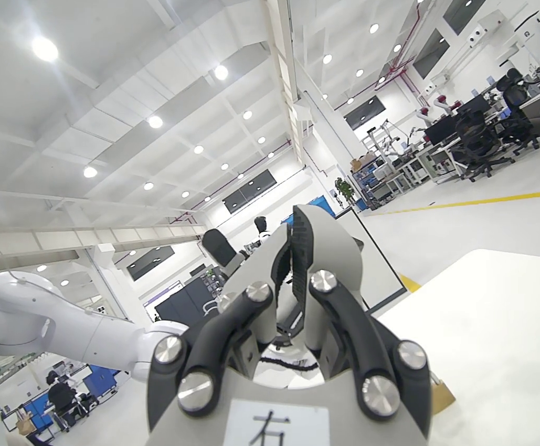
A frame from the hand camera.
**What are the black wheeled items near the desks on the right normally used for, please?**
Sitting on

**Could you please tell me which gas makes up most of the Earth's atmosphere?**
Nitrogen

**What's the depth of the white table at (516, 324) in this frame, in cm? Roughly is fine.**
34 cm

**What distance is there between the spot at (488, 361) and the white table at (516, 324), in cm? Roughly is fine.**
8 cm

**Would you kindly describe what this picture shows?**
A grey and black robot gripper is seen close up in a bright white room, with a white robot arm on the left and desks in the background on the right.

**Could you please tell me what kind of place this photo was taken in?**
A large indoor lab or workshop

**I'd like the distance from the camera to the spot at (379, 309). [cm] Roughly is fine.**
222 cm

